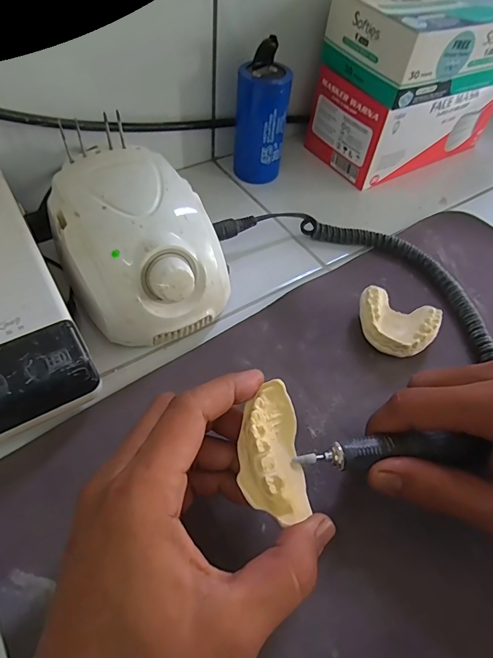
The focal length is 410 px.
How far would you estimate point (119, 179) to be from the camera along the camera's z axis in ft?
0.955

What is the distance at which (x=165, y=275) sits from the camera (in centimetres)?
26.1

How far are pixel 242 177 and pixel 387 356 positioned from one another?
0.249 meters

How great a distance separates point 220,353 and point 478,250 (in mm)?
273

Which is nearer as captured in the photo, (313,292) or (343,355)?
(343,355)

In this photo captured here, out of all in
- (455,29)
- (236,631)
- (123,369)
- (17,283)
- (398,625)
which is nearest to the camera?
(236,631)

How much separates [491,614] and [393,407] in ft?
0.384

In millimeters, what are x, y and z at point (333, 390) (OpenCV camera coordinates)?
(62, 44, 295)

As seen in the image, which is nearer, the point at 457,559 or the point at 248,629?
the point at 248,629

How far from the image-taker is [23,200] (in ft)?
1.148

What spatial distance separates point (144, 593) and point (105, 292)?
7.14 inches

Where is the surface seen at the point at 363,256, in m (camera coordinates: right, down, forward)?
(0.108, -0.067, 0.382)

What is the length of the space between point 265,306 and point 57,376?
0.166 m

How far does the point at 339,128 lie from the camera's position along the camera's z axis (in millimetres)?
431

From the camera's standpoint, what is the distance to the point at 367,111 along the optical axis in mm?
394

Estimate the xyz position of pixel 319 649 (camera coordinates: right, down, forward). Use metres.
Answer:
(0.037, 0.160, 0.206)

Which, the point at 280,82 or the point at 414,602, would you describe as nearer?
the point at 414,602

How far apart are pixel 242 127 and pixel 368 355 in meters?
0.254

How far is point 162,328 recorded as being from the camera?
0.289m

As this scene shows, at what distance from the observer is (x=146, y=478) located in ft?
0.551

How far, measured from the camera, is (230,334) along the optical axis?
0.319 metres

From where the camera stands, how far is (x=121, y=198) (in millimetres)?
281

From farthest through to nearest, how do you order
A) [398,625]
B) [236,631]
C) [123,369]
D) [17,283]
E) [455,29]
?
[455,29]
[123,369]
[17,283]
[398,625]
[236,631]
